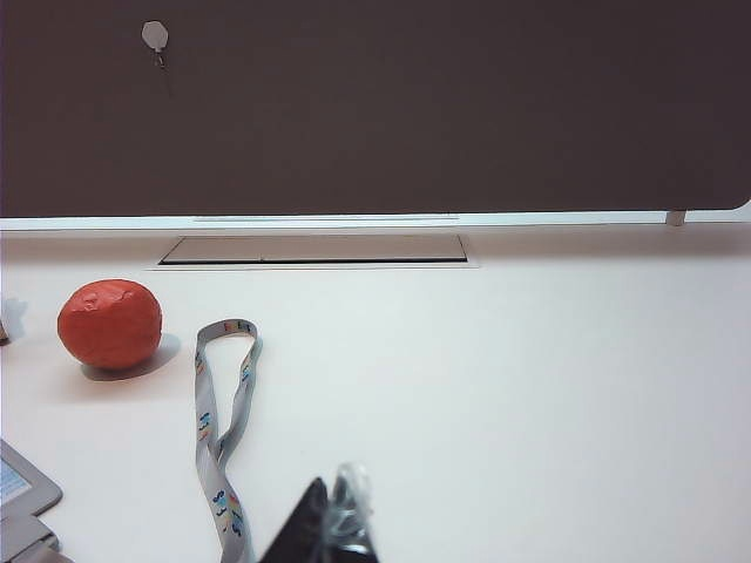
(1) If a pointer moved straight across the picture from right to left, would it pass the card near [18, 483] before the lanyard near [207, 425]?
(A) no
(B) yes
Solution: A
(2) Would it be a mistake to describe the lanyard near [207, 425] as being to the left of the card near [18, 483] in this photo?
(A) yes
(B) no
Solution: A
